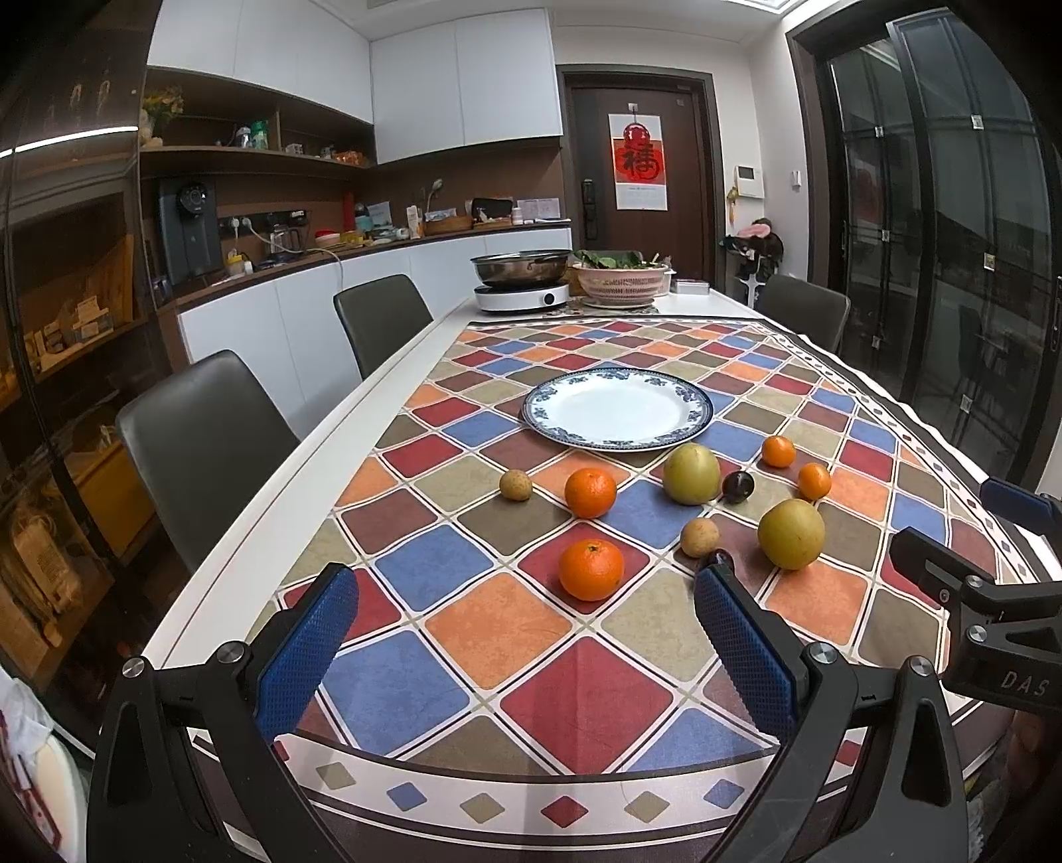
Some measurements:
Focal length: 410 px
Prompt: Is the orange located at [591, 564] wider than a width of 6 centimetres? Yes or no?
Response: no

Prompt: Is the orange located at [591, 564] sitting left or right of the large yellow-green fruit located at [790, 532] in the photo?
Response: left

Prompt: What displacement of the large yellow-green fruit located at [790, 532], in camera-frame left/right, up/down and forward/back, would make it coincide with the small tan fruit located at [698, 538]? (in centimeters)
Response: 5.6 centimetres to the left, 0.6 centimetres down, 3.1 centimetres forward

